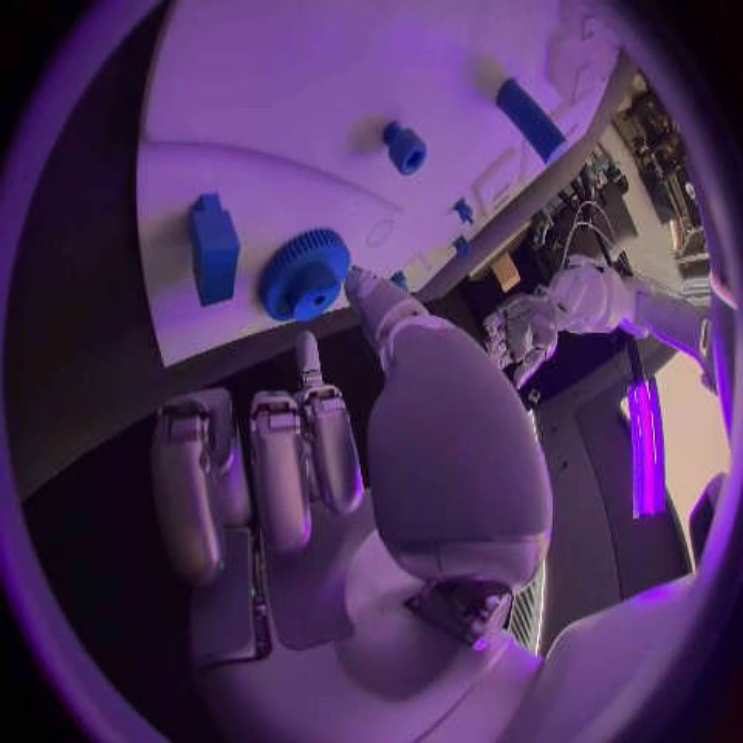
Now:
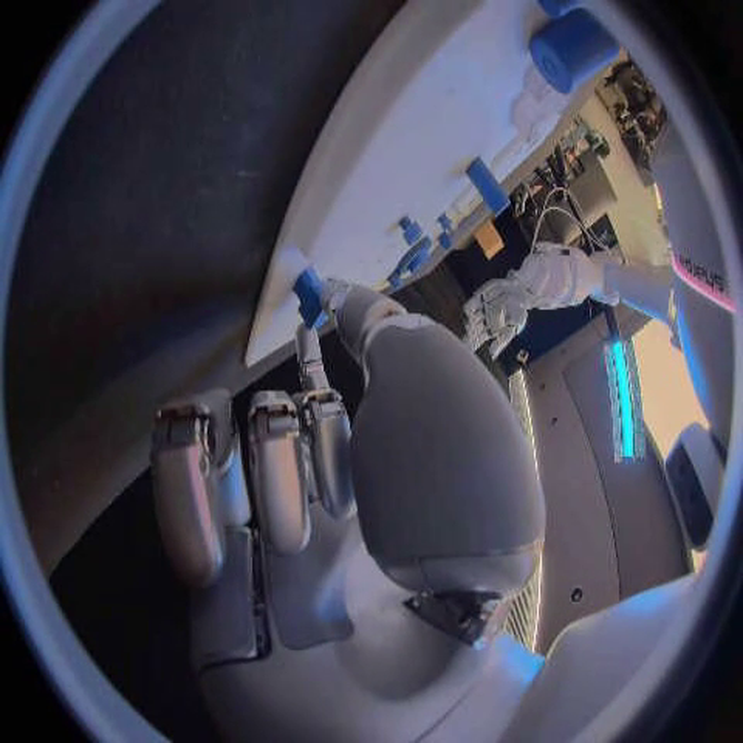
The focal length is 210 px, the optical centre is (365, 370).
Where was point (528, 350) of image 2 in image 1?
[540, 391]
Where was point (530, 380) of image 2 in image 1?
[541, 421]
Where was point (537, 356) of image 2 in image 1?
[550, 397]
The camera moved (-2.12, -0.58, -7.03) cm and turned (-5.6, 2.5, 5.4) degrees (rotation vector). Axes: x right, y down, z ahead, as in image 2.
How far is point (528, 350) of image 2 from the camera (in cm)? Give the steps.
Same point in image 1: (540, 391)
Lens distortion: too large to triangulate
Depth ≈ 223.7 cm
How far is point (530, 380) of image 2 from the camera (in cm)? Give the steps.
Same point in image 1: (541, 421)
Lens distortion: too large to triangulate
Depth ≈ 212.0 cm
